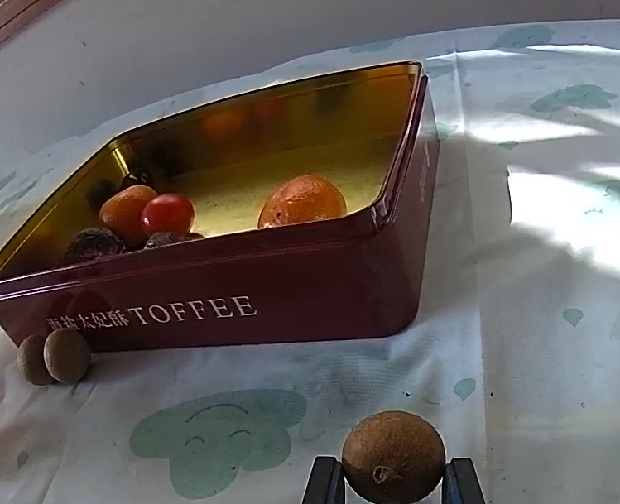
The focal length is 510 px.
Is it more than 2.9 in from the camera to the point at (317, 298)? -> Yes.
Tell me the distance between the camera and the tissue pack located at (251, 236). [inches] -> Not visible.
Compare the depth of the small brown round fruit located at (393, 458) and the point at (86, 166). Which is farther? -> The point at (86, 166).
Give the pixel coordinates of the tin. -> (230, 295)
